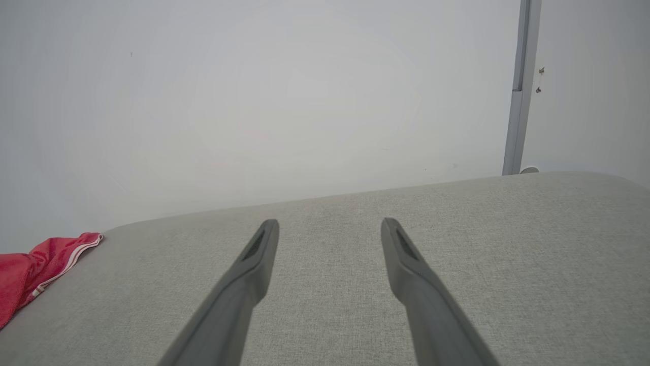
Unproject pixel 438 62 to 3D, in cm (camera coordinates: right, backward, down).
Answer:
(22.1, -48.0, -22.9)

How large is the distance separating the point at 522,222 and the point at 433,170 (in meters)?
0.295

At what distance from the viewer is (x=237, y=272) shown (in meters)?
0.080

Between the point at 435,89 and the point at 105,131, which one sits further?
the point at 105,131

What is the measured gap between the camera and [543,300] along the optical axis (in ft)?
0.695

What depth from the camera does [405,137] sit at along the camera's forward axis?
0.557 m

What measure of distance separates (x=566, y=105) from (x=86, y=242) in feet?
3.500

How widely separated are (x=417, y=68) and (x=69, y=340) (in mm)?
678

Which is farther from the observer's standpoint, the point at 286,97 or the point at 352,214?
the point at 286,97

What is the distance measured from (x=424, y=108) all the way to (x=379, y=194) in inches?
9.00

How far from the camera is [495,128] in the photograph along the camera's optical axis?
522 millimetres

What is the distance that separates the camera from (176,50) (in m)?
0.530

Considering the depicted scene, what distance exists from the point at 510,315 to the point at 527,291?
34 mm

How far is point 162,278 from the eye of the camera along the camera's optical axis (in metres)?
0.354

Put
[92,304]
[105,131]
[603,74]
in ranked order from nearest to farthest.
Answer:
[92,304]
[603,74]
[105,131]

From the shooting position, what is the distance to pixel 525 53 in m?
0.498

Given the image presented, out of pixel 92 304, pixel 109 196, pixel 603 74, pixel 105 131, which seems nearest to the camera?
pixel 92 304

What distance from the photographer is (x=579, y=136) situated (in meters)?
0.559

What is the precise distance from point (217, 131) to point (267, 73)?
190 mm

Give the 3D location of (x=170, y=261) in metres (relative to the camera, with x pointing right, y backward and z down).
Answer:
(-0.234, -0.387, 0.121)

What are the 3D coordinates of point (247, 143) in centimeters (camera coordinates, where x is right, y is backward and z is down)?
(-18.3, -61.0, -9.4)

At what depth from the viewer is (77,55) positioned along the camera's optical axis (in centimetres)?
55.7

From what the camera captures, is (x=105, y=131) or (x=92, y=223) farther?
(x=92, y=223)
